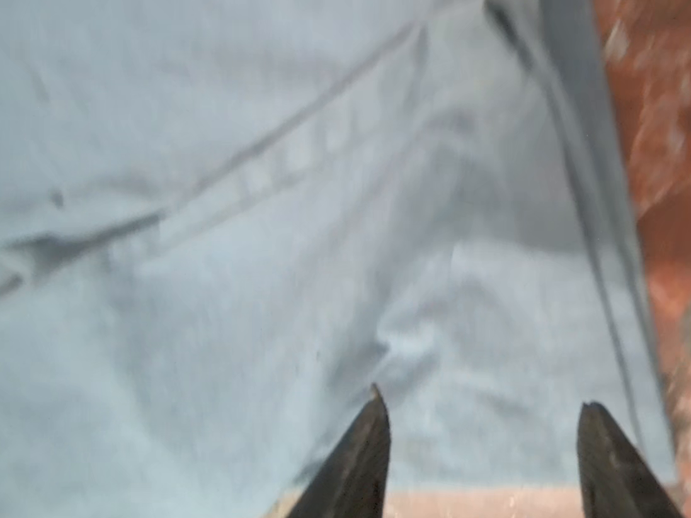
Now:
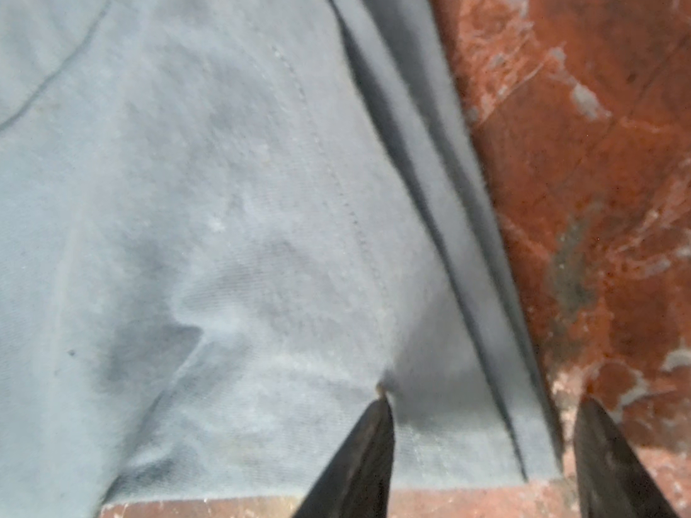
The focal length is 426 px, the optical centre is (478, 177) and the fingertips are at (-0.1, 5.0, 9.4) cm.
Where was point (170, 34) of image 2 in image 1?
[440, 139]
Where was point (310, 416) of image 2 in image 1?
[474, 425]
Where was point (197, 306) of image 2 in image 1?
[400, 328]
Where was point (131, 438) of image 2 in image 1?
[327, 432]
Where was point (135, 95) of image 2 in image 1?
[409, 178]
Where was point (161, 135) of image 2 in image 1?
[419, 203]
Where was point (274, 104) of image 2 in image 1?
[497, 190]
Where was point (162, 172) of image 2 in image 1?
[413, 229]
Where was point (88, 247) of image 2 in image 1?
[348, 278]
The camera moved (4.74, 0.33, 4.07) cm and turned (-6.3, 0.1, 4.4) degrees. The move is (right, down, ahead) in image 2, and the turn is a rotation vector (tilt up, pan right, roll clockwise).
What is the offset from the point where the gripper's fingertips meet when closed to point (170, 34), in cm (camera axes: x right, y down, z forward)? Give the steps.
Match in image 1: (440, 139)
Lens distortion: small
Corrected for the turn = (440, 139) rotated by (6.3, -0.1, -4.4) degrees = (434, 94)
Shift in x = 434 − 170 = 264 px
Pixels from centre = 434 − 478 = -44 px
Depth = (focal length × move right − pixels from centre × move ahead) / shift = (426 × 4.74 − (-44) × 4.07) / 264 = (2019.24 − (-179.08)) / 264 = 2198.32 / 264 = 8.3 cm
Right of the camera ≈ -6.0 cm
Down from the camera ≈ -2.6 cm
From the fingertips = (right, down, depth) − fingertips = (-6.0, -2.6, 8.3) − (-0.1, 5.0, 9.4) = (-5.9, -7.6, -1.1) cm
Is that point where the fingertips would close? no
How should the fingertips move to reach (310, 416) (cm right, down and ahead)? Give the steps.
Match in image 1: (474, 425)
Lens distortion: small
Corrected for the turn = (474, 425) rotated by (6.3, -0.1, -4.4) degrees = (490, 366)
Shift in x = 490 − 310 = 180 px
Pixels from centre = 490 − 478 = 12 px
Depth = (focal length × move right − pixels from centre × move ahead) / shift = (426 × 4.74 − 12 × 4.07) / 180 = (2019.24 − 48.84) / 180 = 1970.4 / 180 = 10.9 cm
Right of the camera ≈ -4.3 cm
Down from the camera ≈ 5.7 cm
From the fingertips = (right, down, depth) − fingertips = (-4.3, 5.7, 10.9) − (-0.1, 5.0, 9.4) = (-4.2, 0.7, 1.5) cm
Is that point where the fingertips would close? maybe
